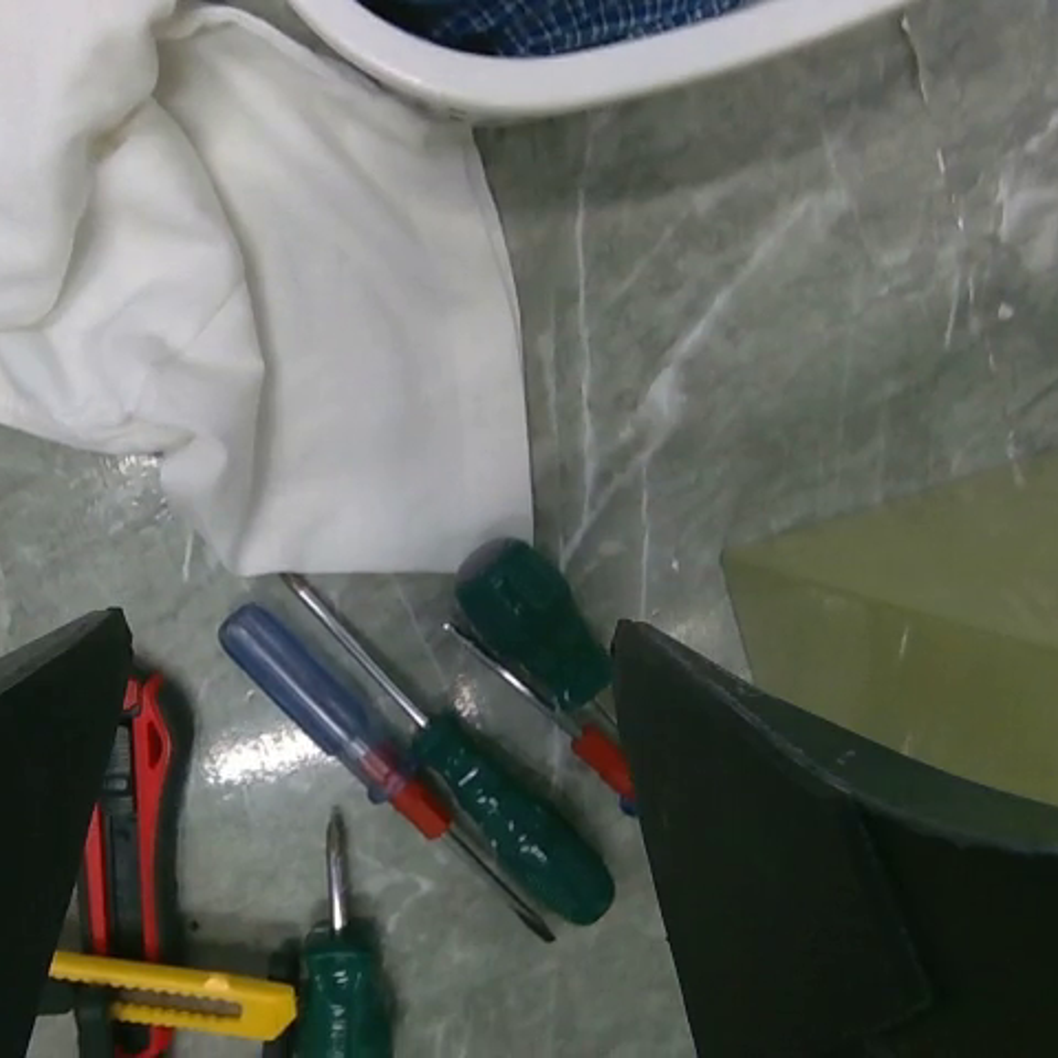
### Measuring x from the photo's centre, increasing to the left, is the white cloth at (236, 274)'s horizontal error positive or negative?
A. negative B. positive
B

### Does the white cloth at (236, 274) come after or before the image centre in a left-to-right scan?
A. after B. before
B

